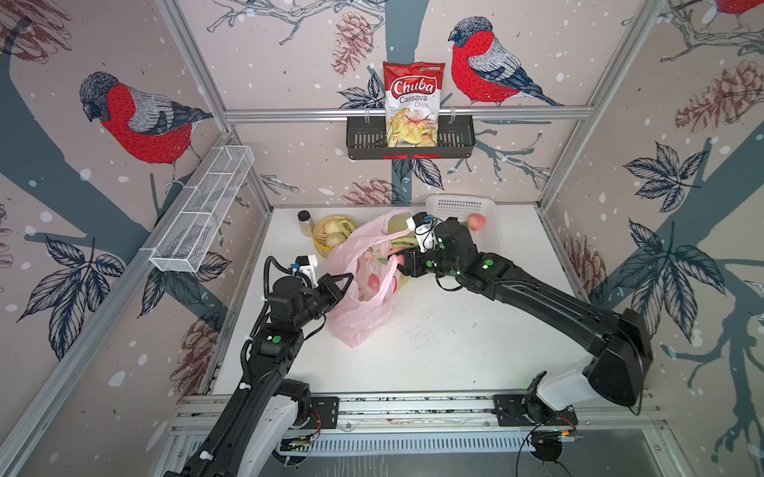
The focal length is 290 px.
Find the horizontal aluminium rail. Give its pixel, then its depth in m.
(518, 113), 0.967 m
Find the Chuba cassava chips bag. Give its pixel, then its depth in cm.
(412, 116), 87.0 cm
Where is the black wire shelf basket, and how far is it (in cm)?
(366, 136), 95.8 cm
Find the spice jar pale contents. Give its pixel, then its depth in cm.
(305, 222), 107.2 cm
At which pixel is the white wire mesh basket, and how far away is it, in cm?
(201, 207), 80.0 cm
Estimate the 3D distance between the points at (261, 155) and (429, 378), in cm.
95.6
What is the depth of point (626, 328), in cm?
45.5
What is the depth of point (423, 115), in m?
0.867
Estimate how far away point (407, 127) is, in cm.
87.3
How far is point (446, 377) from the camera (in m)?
0.806
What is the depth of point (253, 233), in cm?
119.2
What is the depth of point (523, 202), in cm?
127.2
